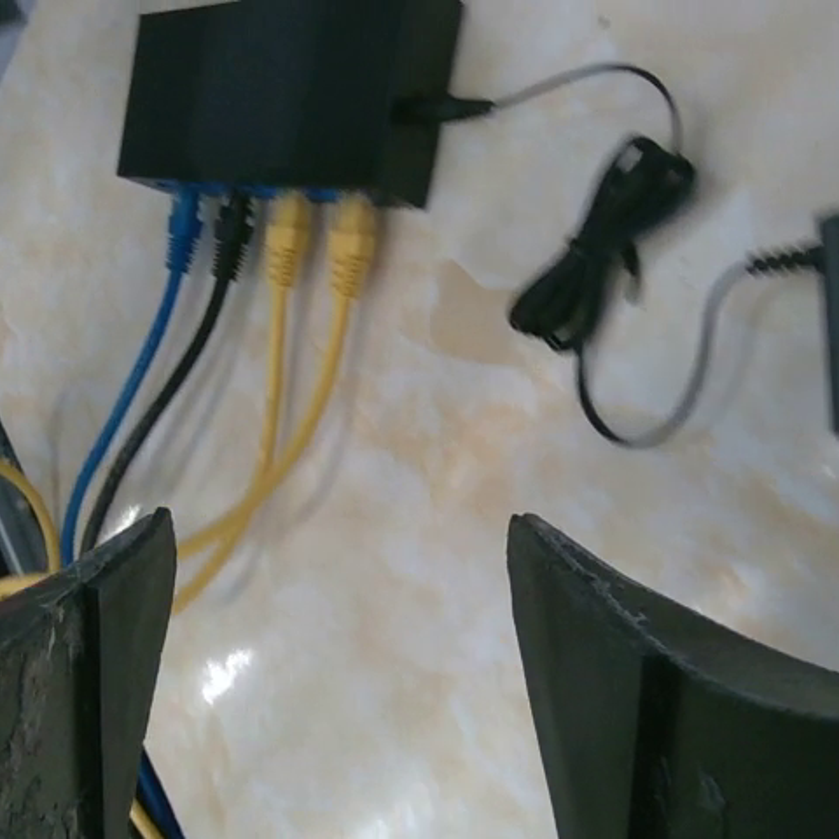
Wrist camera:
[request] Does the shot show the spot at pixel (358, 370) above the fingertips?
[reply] Yes.
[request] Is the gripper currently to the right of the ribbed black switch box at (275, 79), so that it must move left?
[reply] Yes.
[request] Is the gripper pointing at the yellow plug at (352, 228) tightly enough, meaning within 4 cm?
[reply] Yes.
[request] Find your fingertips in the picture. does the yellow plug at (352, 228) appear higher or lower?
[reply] Higher.
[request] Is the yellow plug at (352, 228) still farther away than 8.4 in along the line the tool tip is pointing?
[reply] No.
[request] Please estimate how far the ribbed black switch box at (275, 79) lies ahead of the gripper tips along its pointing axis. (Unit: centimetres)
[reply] 17.4 cm.
